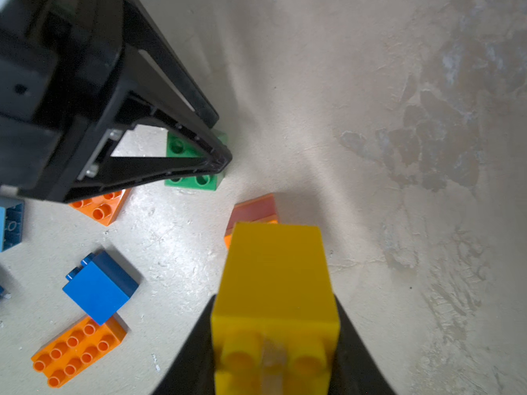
What's the spatial distance between the orange brick at column 88, row 340 and the yellow lego brick at column 274, row 319?
a. 0.340 m b. 0.217 m c. 0.138 m

b. 0.217 m

Estimate the camera's range to the green square lego brick at column 177, row 148.
a. 0.168 m b. 0.255 m

a. 0.168 m

Quick one: is the orange brick at column 88, row 340 under 0.02 m wide?
a. No b. Yes

a. No

Depth reading at the yellow lego brick at column 274, row 319?
a. 0.048 m b. 0.106 m c. 0.071 m

c. 0.071 m

Estimate the camera's range to the orange brick at column 88, row 340.
a. 0.123 m b. 0.073 m c. 0.207 m

c. 0.207 m

